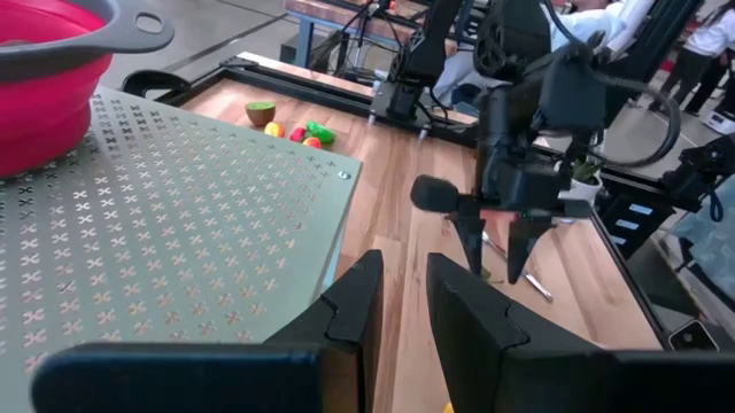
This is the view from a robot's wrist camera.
**Question:** i need the depth for pixel [434, 152]
**Answer:** Approx. 70.8 cm.

**Question:** Is the distance from the camera to pixel [518, 171] smaller than the distance from the camera to pixel [311, 109]? (yes/no)
**Answer:** Yes.

**Question:** Let me know the depth of pixel [666, 295].
**Answer:** Approx. 209.6 cm.

